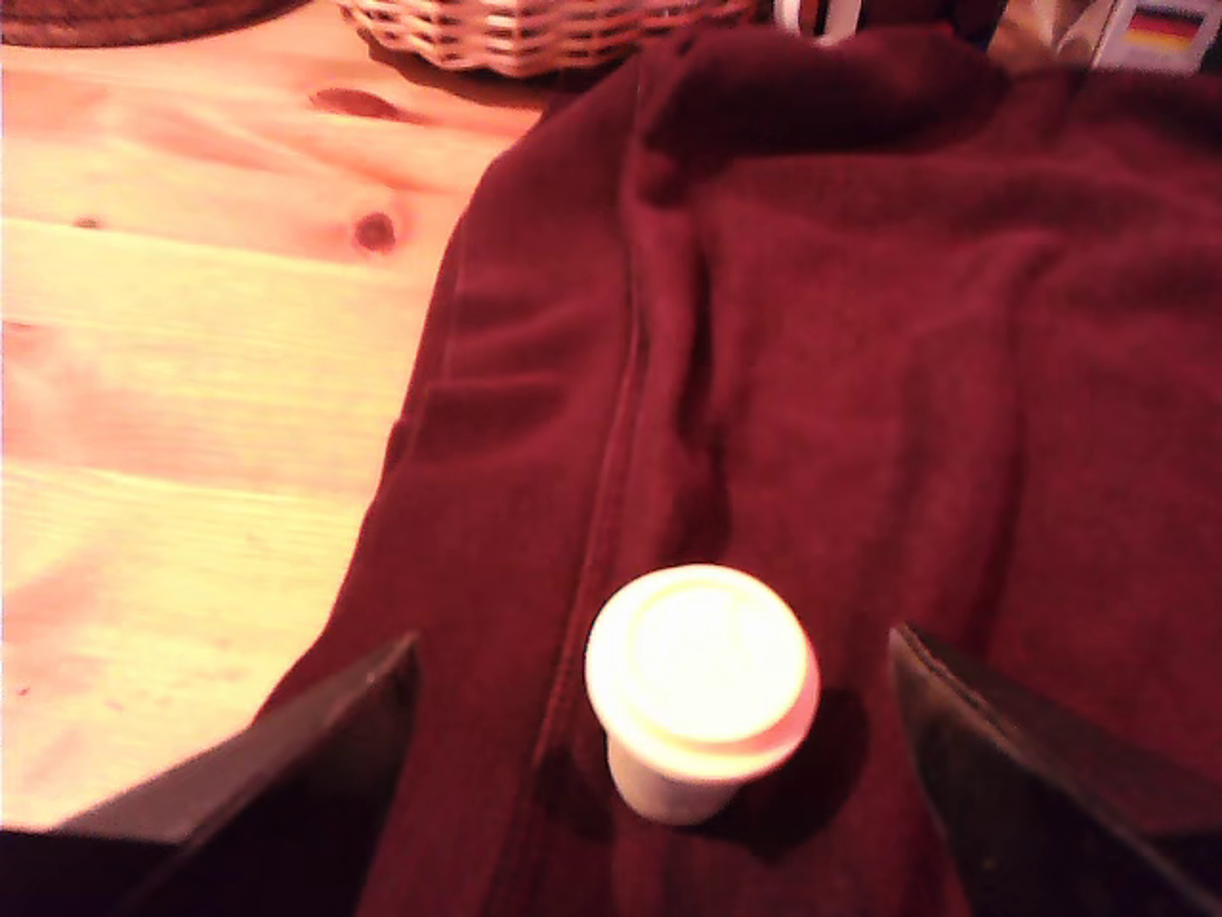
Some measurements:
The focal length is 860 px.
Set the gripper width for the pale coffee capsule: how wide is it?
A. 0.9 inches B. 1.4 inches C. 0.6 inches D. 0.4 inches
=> B.
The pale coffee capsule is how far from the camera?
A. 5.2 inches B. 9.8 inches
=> A.
